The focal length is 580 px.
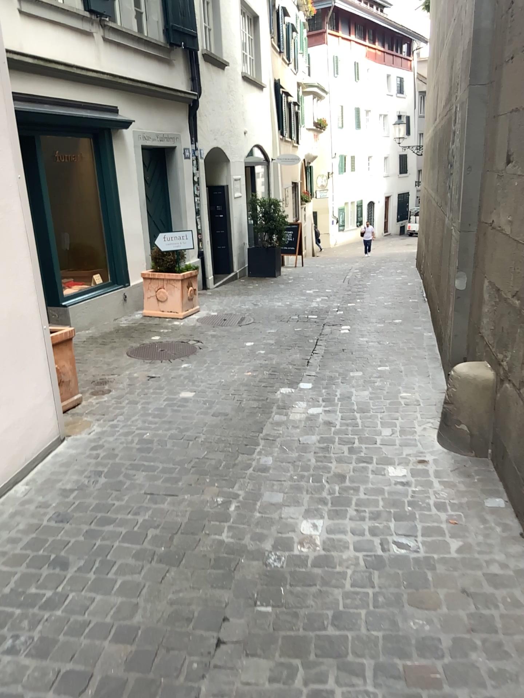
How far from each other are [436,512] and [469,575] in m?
0.45

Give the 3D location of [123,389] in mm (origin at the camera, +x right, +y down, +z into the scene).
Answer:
(-1054, 371, 4434)

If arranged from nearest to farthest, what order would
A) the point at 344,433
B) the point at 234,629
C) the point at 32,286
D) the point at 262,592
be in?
1. the point at 234,629
2. the point at 262,592
3. the point at 32,286
4. the point at 344,433

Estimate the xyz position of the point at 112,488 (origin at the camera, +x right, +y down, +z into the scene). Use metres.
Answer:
(-0.76, 0.75, 2.98)

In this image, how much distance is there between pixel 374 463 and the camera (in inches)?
124

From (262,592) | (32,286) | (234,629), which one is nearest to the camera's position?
(234,629)

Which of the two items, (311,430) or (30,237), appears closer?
(30,237)

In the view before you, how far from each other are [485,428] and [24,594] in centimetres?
236

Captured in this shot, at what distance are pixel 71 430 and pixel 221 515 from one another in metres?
1.38

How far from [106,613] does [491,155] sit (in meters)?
3.06

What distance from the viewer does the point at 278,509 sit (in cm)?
276

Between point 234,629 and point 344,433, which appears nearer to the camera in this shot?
point 234,629

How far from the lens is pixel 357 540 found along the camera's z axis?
2.48 m

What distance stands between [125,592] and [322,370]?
290 cm

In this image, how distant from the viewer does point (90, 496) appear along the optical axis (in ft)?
9.51

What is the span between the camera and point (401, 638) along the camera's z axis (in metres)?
1.91

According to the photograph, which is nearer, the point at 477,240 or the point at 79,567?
the point at 79,567

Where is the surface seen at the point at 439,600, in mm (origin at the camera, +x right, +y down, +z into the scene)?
(639, 927, 2080)

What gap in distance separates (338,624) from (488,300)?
221 centimetres

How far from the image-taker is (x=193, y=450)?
11.2ft

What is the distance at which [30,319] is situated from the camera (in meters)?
3.10

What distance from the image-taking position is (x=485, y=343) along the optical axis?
11.5 feet

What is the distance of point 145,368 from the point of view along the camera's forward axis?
4980 millimetres
